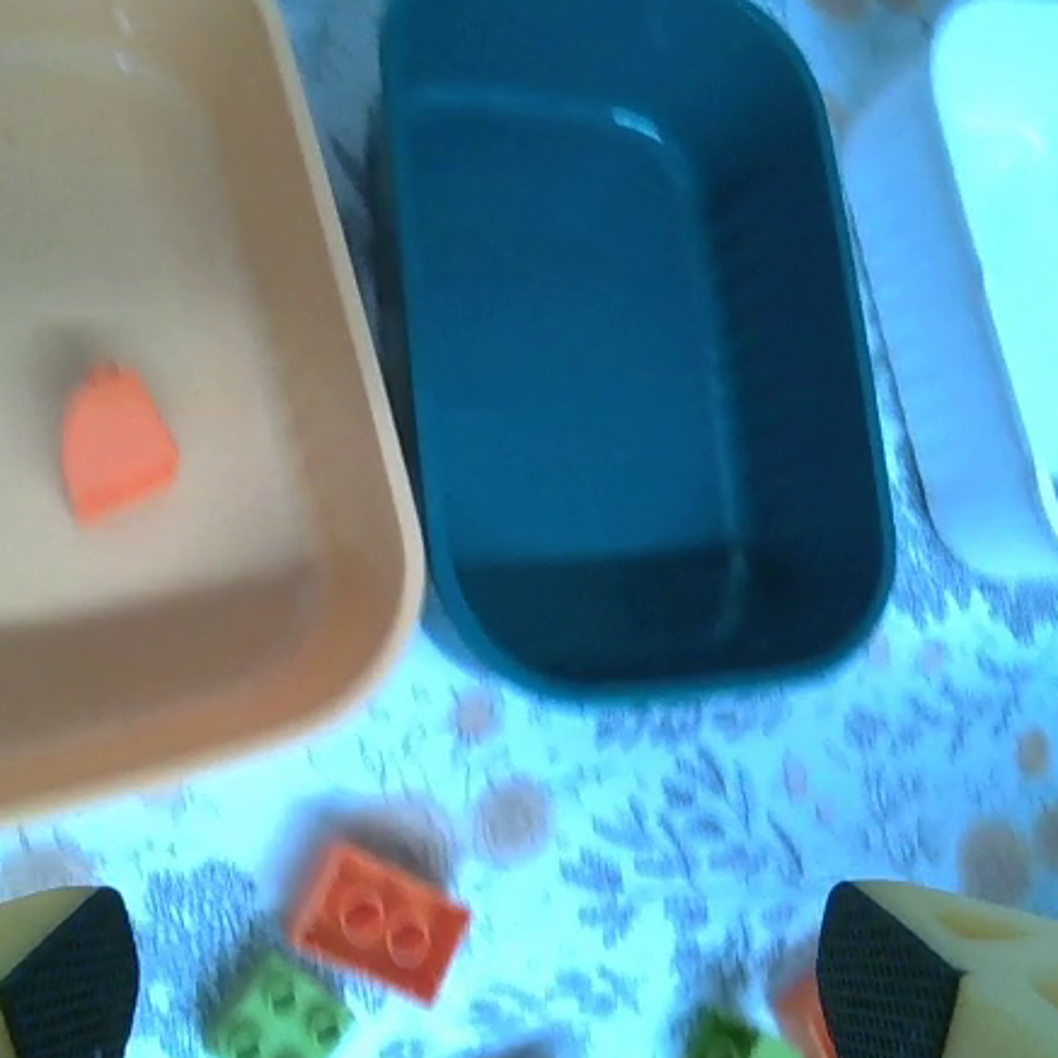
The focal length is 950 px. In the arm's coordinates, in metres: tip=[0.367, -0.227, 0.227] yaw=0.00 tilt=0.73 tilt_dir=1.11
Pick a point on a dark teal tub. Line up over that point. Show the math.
Dark teal tub: at (630, 364)
Going straight down, the gripper lands at: (217, 821)
Gap right in the picture: about 0.147 m
Gap up in the picture: about 0.166 m
Picture right, in the arm's axes = (cos(yaw), sin(yaw)) = (cos(0.00), sin(0.00)) = (1.000, 0.000)
Picture up, in the arm's axes = (-sin(yaw), cos(yaw)) = (0.000, 1.000)
Move = gap right * picture right + gap up * picture up = 0.147 * (1.000, 0.000) + 0.166 * (0.000, 1.000) = (0.147, 0.166) m
Target = tip + move = (0.367, -0.227) + (0.147, 0.166) = (0.514, -0.061) m
Distance to move = sqrt(0.147^2 + 0.166^2) = 0.222 m
Lined up before the move (within 0.02 m)? 0.222 >= 0.02, so no
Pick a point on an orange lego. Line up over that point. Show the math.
Orange lego: at (366, 918)
Going straight down, the gripper lands at: (217, 821)
Gap right in the picture: about 0.042 m
Gap up in the picture: about -0.028 m
Picture right, in the arm's axes = (cos(yaw), sin(yaw)) = (cos(0.00), sin(0.00)) = (1.000, 0.000)
Picture up, in the arm's axes = (-sin(yaw), cos(yaw)) = (0.000, 1.000)
Move = gap right * picture right + gap up * picture up = 0.042 * (1.000, 0.000) + (-0.028) * (0.000, 1.000) = (0.042, -0.028) m
Target = tip + move = (0.367, -0.227) + (0.042, -0.028) = (0.409, -0.255) m
Distance to move = sqrt(0.042^2 + (-0.028)^2) = 0.050 m
Lined up before the move (within 0.02 m)? 0.050 >= 0.02, so no
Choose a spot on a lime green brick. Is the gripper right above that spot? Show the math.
Lime green brick: at (274, 1035)
Going straight down, the gripper lands at: (217, 821)
Gap right in the picture: about 0.016 m
Gap up in the picture: about -0.058 m
Picture right, in the arm's axes = (cos(yaw), sin(yaw)) = (cos(0.00), sin(0.00)) = (1.000, 0.000)
Picture up, in the arm's axes = (-sin(yaw), cos(yaw)) = (0.000, 1.000)
Move = gap right * picture right + gap up * picture up = 0.016 * (1.000, 0.000) + (-0.058) * (0.000, 1.000) = (0.016, -0.058) m
Target = tip + move = (0.367, -0.227) + (0.016, -0.058) = (0.383, -0.285) m
Distance to move = sqrt(0.016^2 + (-0.058)^2) = 0.060 m
Lined up (within 0.02 m)? 0.060 >= 0.02, so no
